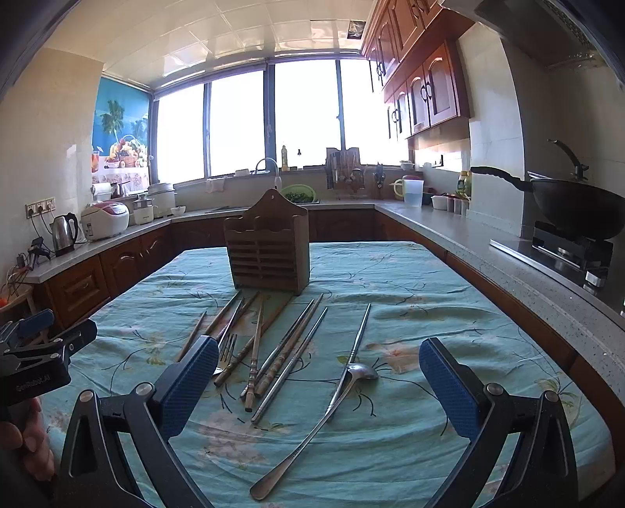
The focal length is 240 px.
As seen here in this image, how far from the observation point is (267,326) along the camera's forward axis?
0.324m

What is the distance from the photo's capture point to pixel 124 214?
105.8 cm

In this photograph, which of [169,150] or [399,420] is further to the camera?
[169,150]

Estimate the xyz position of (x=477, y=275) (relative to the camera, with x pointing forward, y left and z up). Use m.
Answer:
(0.416, -0.329, -0.016)

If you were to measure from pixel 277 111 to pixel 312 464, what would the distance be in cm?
237.0

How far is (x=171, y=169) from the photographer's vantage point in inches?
79.16

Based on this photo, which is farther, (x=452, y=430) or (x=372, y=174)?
(x=372, y=174)

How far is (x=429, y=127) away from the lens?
1.036m

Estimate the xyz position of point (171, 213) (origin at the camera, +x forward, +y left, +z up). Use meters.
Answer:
(1.716, 1.222, 0.452)

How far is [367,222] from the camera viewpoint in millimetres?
1471

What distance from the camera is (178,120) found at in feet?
6.022

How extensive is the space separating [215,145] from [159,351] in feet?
7.477

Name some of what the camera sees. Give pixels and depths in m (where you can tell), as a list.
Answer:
- metal spoon (354, 375): 0.223 m
- brown wooden utensil holder (268, 248): 0.406 m
- teal flowered cloth (430, 305): 0.349 m
- fork (227, 352): 0.273 m
- black wok (578, 213)

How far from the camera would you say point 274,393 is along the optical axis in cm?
21.0

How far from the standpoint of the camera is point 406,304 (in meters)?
0.365

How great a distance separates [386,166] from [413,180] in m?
0.783

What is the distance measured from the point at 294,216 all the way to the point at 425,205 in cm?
119.3

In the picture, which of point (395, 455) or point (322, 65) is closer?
point (395, 455)
